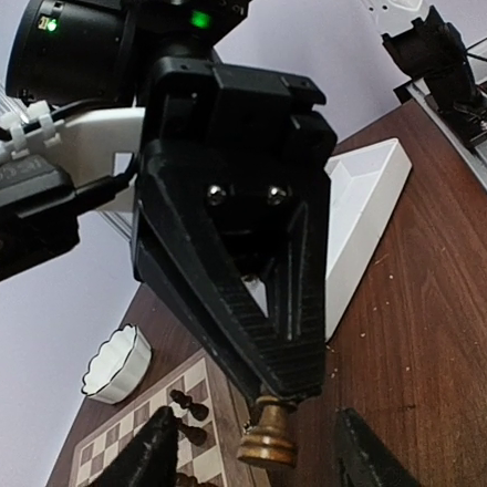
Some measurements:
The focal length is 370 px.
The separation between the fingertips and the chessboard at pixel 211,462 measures 233 mm.
